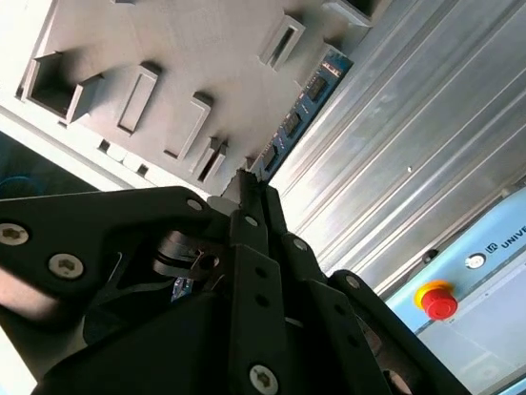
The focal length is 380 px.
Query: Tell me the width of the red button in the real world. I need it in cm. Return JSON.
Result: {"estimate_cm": 2.7}
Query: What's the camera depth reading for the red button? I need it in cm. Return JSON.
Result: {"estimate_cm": 34.3}
